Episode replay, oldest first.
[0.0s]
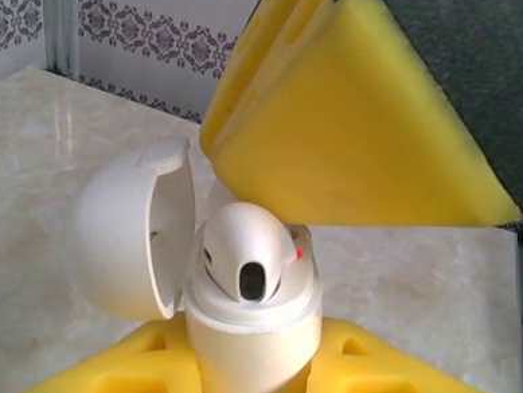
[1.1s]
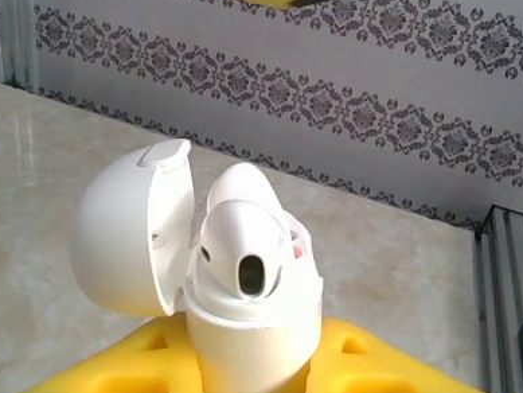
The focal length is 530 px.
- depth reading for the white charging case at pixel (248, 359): 7.3cm
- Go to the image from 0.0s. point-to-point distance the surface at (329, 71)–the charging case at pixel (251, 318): 3.4cm
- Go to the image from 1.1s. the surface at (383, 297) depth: 53.1cm
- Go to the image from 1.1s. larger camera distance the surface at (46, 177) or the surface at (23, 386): the surface at (46, 177)
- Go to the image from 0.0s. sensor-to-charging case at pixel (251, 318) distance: 7.2cm
